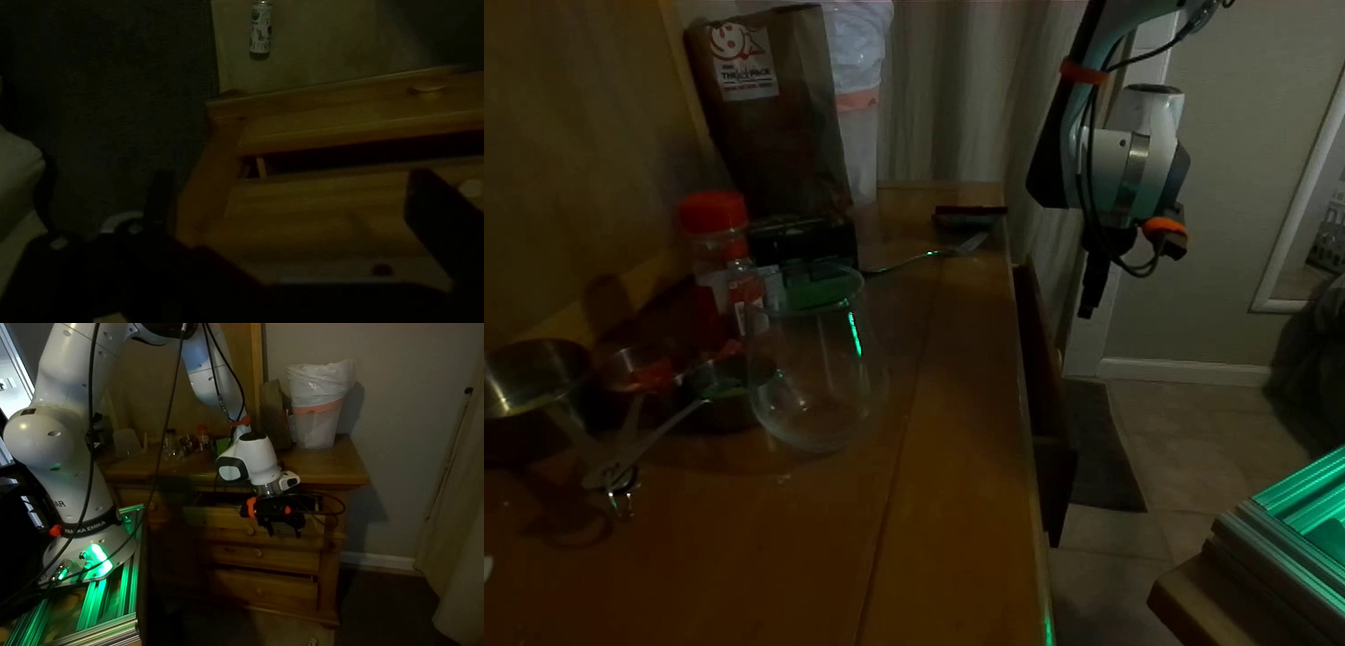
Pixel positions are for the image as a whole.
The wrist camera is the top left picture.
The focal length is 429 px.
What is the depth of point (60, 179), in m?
1.048
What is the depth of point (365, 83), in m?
0.699
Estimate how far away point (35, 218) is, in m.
0.990
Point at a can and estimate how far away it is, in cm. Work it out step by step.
Position in the image: (261, 30)
Edges: (258, 59), (262, 0)
Span in pixels = sqrt((262 - 258)**2 + (59 - 0)**2) = 59 px
Physical span ~ 10.9 cm
Depth = focal length * physical span / span in pixels = 429 * 10.9 / 59 = 79.3 cm
